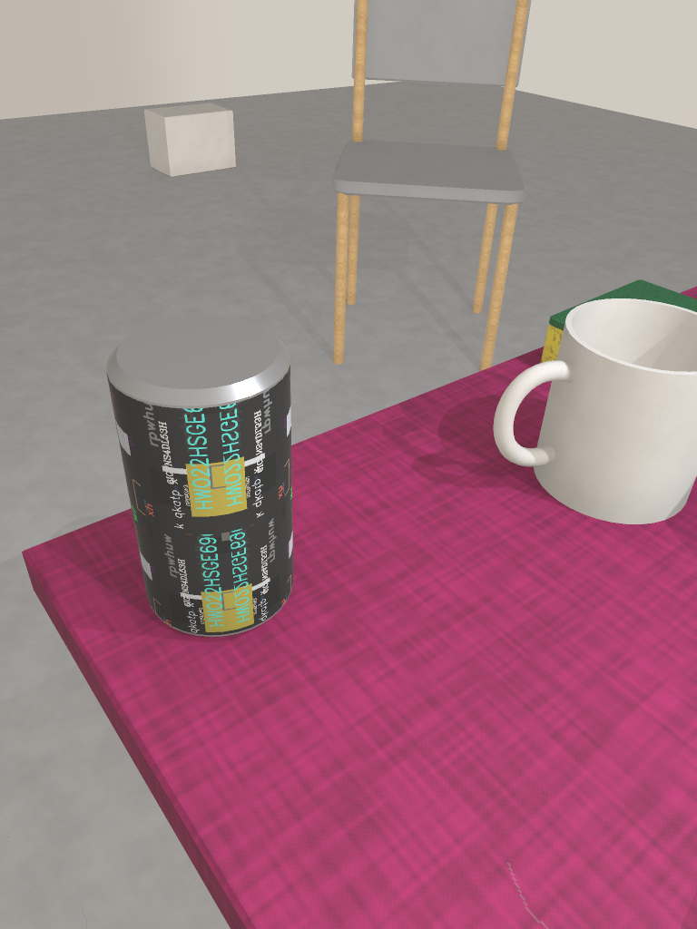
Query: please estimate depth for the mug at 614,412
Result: Around 35.2 centimetres.
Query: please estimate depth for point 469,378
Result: Around 50.5 centimetres.
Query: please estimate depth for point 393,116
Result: Around 448.6 centimetres.
